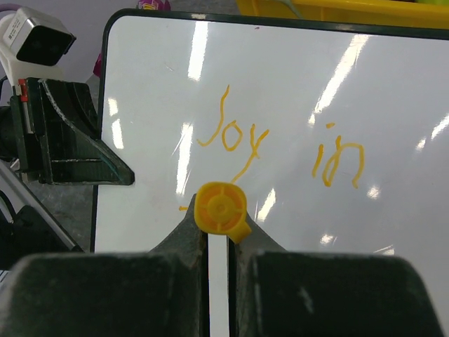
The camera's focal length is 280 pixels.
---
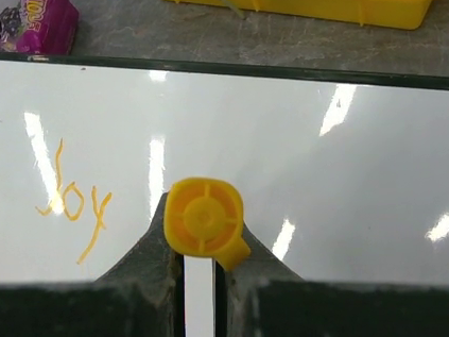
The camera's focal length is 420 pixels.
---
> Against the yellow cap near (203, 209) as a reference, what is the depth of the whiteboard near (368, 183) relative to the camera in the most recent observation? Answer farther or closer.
Farther.
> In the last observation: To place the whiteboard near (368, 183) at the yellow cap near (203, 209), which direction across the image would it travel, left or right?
Left.
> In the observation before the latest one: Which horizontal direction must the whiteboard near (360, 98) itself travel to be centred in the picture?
Left.
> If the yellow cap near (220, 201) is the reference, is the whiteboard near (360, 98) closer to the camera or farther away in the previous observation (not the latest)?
Farther.
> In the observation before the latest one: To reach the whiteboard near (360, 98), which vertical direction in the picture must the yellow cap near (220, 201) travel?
Up.
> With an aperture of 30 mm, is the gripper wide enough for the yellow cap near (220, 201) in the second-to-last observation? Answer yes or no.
Yes.
